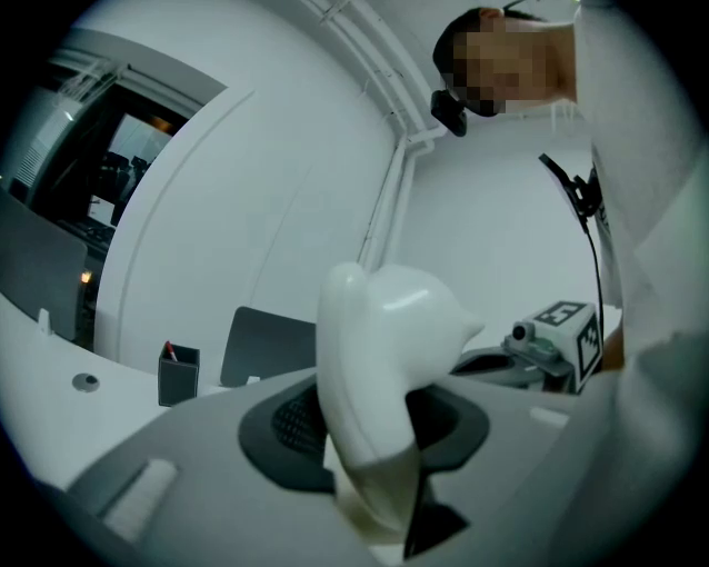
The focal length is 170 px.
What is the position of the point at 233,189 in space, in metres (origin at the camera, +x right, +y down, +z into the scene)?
(-0.438, -0.341, 0.486)

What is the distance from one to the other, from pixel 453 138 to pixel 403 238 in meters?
1.278

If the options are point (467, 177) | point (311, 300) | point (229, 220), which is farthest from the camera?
point (467, 177)

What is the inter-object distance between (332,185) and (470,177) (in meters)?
1.081

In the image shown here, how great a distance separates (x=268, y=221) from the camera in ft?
1.980

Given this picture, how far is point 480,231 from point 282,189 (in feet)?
3.699

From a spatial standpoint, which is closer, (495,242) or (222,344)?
(222,344)

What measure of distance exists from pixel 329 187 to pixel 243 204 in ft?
1.415

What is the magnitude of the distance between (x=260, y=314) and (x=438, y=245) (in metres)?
1.067

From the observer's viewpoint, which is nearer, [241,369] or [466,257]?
[241,369]

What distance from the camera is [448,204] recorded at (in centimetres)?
106.7

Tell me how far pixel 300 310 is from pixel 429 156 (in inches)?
69.52

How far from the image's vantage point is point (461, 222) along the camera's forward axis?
973 millimetres

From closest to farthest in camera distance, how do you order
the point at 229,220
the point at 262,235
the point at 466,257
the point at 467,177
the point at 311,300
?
the point at 229,220 < the point at 262,235 < the point at 311,300 < the point at 466,257 < the point at 467,177

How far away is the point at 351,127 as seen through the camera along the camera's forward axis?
0.818m

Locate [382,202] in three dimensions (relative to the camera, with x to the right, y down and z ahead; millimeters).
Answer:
(181, -518, 1005)

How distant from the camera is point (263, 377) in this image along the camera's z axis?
1.370ft

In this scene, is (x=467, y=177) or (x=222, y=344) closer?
(x=222, y=344)

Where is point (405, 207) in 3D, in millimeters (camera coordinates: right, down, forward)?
(380, -576, 1171)

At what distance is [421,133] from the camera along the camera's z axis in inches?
40.36

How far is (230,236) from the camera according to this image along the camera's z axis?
510mm

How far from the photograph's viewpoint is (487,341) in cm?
70.5

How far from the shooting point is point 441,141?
1.279 meters
